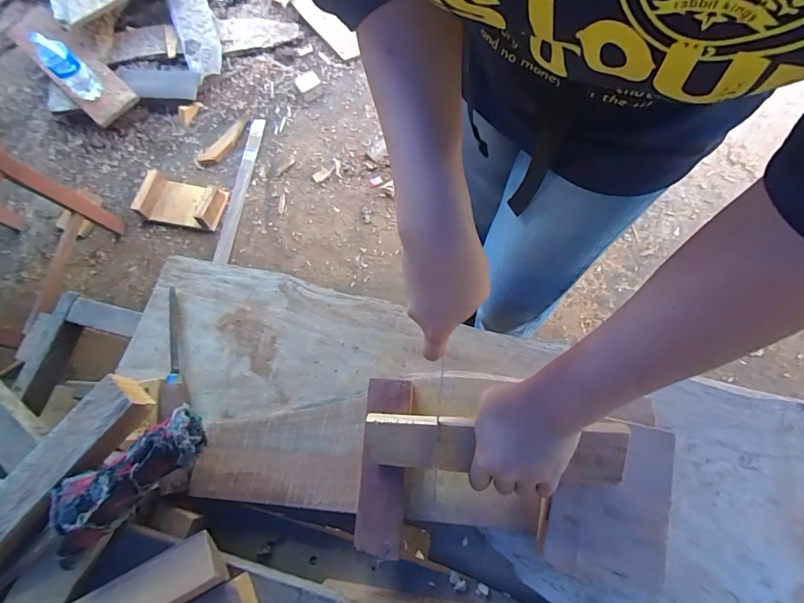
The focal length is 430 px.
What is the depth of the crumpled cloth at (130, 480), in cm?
41.8
